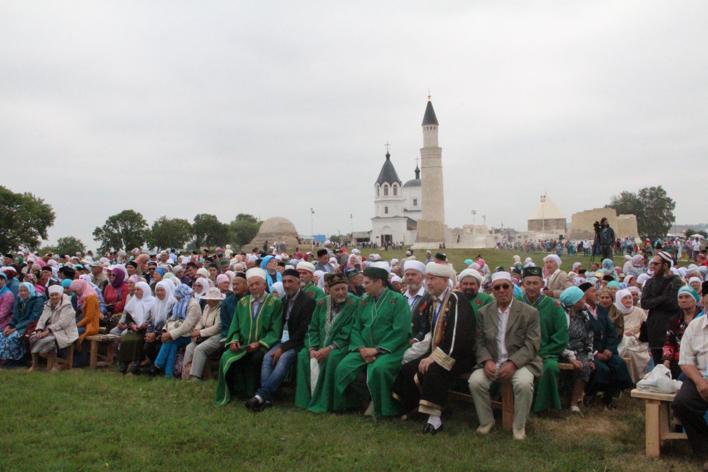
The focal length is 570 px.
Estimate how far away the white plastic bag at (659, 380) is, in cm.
473.4
